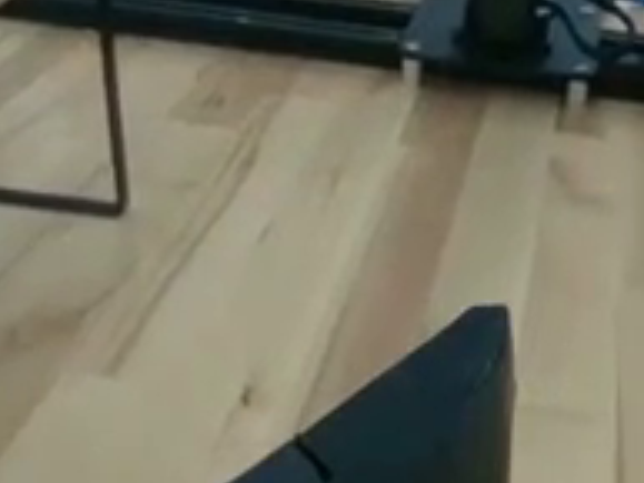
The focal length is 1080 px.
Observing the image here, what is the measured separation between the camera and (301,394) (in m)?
0.45

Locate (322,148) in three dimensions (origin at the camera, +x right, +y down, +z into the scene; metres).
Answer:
(0.002, -0.053, 0.620)

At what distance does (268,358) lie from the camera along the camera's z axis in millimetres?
469

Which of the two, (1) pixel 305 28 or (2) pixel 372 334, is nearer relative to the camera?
(2) pixel 372 334

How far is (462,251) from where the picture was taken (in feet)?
1.76

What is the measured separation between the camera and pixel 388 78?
69.9cm

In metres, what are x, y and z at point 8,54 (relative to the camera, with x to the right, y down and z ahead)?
(-0.186, -0.116, 0.716)

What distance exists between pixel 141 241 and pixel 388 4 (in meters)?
0.31

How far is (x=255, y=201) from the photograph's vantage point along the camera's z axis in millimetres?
575

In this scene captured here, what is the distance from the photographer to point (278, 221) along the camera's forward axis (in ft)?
1.82

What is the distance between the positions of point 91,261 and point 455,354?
45.1 cm

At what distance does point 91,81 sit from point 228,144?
0.375 ft

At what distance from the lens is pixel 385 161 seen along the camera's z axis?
0.61 metres

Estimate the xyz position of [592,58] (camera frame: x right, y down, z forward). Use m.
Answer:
(0.176, -0.120, 0.687)

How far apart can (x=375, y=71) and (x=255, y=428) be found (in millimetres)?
333

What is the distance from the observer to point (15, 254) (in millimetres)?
534

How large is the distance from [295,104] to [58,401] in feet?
0.90

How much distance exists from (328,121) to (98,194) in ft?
0.46

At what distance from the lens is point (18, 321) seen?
49.1 cm
